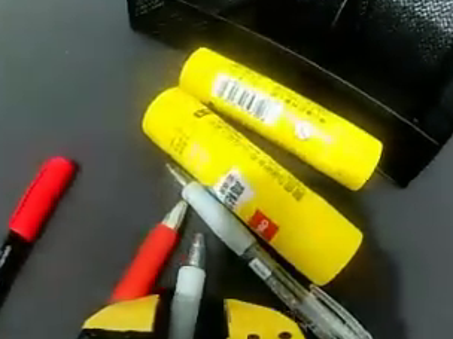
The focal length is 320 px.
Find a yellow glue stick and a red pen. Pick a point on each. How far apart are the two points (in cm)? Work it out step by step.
Yellow glue stick: pixel (280, 115), depth ≈ 14.6 cm
Red pen: pixel (52, 179), depth ≈ 13.8 cm
Gap in the image plane ≈ 11.2 cm
Depth gap = 14.6 - 13.8 = 0.8 cm
Total distance = √(gap in the image plane² + depth gap²) = √(11.2² + 0.8²) = 11.2 cm
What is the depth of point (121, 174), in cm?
15.1
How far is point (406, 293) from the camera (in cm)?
11.9
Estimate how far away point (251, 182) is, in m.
0.123
